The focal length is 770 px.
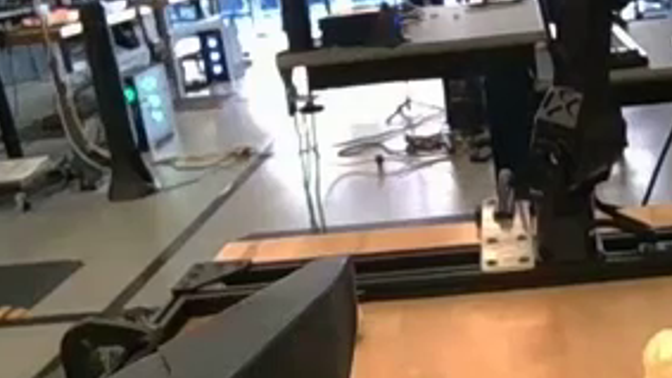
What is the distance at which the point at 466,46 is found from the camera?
1.237m

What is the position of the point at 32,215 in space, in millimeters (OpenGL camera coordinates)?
(-1454, -124, -4148)

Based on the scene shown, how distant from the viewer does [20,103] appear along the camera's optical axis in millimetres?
5054

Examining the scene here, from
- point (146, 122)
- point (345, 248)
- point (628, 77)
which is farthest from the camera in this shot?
point (146, 122)

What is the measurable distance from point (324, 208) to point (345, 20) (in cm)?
232.5

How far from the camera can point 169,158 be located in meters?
4.814

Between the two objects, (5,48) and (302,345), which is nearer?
(302,345)

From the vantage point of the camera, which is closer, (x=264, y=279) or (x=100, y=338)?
(x=100, y=338)

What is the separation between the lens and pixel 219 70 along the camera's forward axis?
5.854m

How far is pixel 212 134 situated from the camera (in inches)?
203.59

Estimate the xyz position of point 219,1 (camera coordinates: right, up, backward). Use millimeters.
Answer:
(-742, 1245, -5320)

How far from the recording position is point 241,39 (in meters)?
5.726

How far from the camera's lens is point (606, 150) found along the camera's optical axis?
0.651m

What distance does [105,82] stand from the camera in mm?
4161

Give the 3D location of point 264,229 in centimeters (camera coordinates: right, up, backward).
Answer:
(-28.9, -17.2, -345.6)

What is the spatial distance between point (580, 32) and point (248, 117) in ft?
15.796

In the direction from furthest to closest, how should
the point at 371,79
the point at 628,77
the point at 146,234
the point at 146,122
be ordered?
the point at 146,122 > the point at 146,234 > the point at 371,79 > the point at 628,77

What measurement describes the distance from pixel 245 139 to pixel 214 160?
15.05 inches

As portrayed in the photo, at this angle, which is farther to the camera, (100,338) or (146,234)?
(146,234)

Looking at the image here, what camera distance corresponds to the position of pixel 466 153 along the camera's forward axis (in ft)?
13.289

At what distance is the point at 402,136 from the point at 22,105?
2.313 metres

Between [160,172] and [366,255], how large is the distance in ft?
12.617

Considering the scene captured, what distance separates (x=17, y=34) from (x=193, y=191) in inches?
48.65
